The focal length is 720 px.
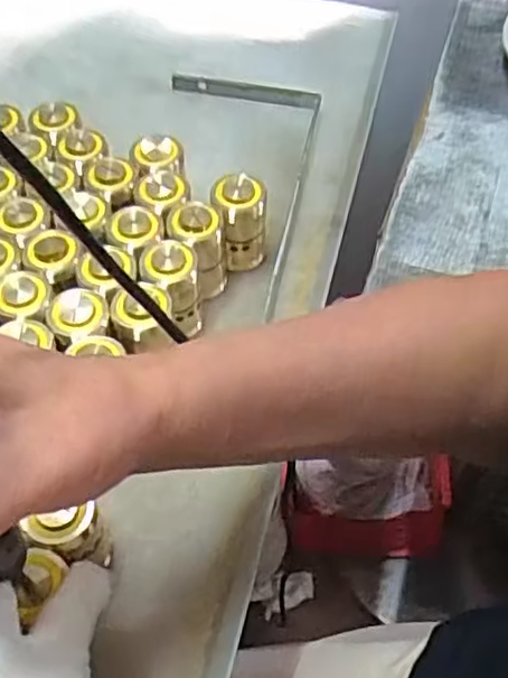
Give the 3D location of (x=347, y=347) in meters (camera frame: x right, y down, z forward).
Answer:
(0.042, 0.005, 0.334)

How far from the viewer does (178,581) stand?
410mm

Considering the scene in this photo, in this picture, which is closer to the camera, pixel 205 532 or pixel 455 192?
pixel 205 532

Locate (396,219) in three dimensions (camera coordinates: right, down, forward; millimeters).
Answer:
(110, -91, 577)

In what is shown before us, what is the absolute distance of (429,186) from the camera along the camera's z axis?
60.0 centimetres

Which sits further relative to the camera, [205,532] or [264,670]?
[264,670]

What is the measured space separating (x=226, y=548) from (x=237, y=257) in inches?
8.47

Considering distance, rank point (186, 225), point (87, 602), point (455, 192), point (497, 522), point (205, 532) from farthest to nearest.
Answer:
point (497, 522), point (455, 192), point (186, 225), point (205, 532), point (87, 602)

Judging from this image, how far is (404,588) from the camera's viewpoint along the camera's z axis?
3.765 ft

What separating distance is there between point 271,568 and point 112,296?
810 millimetres

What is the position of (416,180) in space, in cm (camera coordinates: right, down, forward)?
(13.0, -12.5, 60.2)

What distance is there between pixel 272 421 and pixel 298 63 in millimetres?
496

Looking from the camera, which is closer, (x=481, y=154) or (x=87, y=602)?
(x=87, y=602)

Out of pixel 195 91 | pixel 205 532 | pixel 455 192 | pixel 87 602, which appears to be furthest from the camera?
pixel 195 91

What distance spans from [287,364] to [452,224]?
0.314m

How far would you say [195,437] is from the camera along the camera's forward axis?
29.3 centimetres

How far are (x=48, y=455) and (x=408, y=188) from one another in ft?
1.465

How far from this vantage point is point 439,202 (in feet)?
1.933

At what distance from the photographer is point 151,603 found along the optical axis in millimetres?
403

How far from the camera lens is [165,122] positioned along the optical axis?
0.659 metres

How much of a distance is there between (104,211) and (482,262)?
28.0cm

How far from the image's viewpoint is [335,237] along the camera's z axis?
58.2 cm

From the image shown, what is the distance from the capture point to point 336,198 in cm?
60.1
